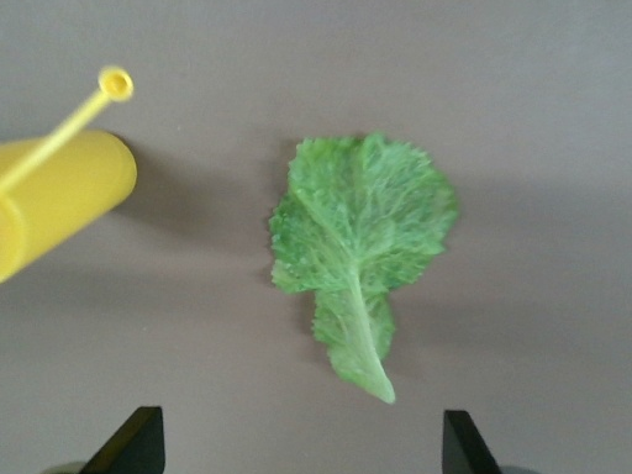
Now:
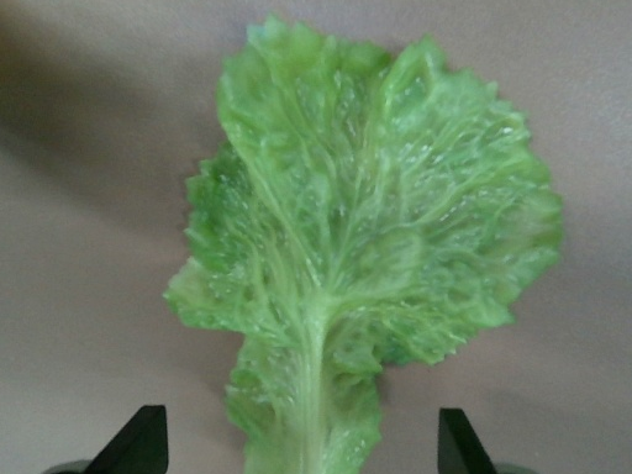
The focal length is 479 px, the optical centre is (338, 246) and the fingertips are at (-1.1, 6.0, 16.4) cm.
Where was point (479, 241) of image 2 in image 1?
[419, 215]
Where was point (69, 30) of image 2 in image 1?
[192, 160]
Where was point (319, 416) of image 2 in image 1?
[365, 318]
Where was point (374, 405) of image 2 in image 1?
[388, 311]
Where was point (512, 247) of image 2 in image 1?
[435, 214]
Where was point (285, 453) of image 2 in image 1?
[354, 343]
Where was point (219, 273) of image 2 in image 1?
[293, 264]
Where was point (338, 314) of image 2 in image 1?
[362, 267]
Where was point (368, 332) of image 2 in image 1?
[377, 274]
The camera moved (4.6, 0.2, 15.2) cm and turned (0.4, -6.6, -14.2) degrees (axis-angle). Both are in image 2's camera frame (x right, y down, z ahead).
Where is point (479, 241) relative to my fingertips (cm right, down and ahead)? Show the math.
In image 1: (419, 215)
Lens distortion: small
Without the rotation = (419, 215) rotated by (-0.4, 6.6, 14.2) degrees = (481, 246)
Disparity in y = 246 - 241 = 5 px, too small to triangulate
Depth ≈ 14.6 cm
Right of the camera = (x - centre x) × depth / focal length = (479 - 338) × 14.6 / 479 = 4.3 cm
Down from the camera = (y - centre y) × depth / focal length = (241 - 246) × 14.6 / 479 = -0.2 cm
From the fingertips = (right, down, depth) - fingertips = (4.3, -0.2, 14.6) - (-1.1, 6.0, 16.4) = (5.4, -6.2, -1.8) cm
Between the fingers? no
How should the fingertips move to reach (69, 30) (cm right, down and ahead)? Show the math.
In image 1: (192, 160)
Lens distortion: small
Without the rotation = (192, 160) rotated by (-0.4, 6.6, 14.2) degrees = (274, 140)
Disparity in x = 274 - 69 = 205 px
Pixels from centre = 274 - 338 = -64 px
Depth = (focal length × move right - pixels from centre × move ahead) / disparity = (479 × 4.6 - (-64) × 15.2) / 205 = (2203.4 - (-972.8)) / 205 = 3176.2 / 205 = 15.5 cm
Right of the camera = (x - centre x) × depth / focal length = (69 - 338) × 15.5 / 479 = -8.7 cm
Down from the camera = (y - centre y) × depth / focal length = (30 - 246) × 15.5 / 479 = -7.0 cm
From the fingertips = (right, down, depth) - fingertips = (-8.7, -7.0, 15.5) - (-1.1, 6.0, 16.4) = (-7.6, -13.0, -0.9) cm
Between the fingers? no
